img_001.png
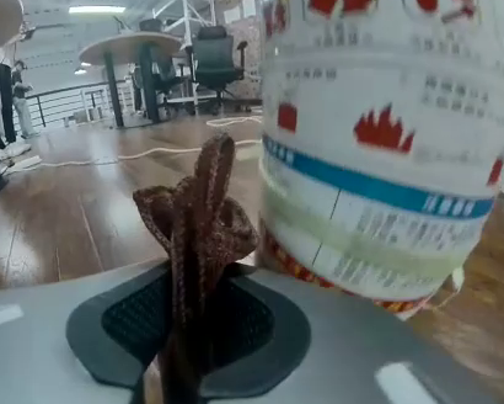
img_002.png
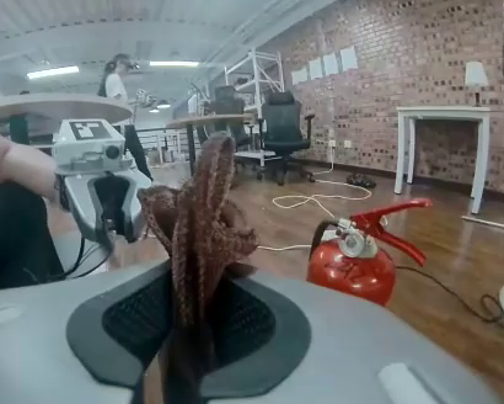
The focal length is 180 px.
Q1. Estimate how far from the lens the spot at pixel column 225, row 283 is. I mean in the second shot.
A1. 3.4 in

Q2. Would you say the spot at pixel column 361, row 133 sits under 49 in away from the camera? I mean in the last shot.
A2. No

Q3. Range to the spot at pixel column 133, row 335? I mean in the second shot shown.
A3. 2.3 in

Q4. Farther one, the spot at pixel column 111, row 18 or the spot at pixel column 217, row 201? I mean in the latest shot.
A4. The spot at pixel column 111, row 18

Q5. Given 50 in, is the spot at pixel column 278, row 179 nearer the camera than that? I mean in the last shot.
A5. No

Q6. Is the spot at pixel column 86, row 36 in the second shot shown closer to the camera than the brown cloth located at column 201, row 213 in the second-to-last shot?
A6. No

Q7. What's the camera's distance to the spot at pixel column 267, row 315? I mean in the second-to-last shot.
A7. 2.7 in

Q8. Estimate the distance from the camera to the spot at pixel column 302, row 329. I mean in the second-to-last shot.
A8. 2.3 in

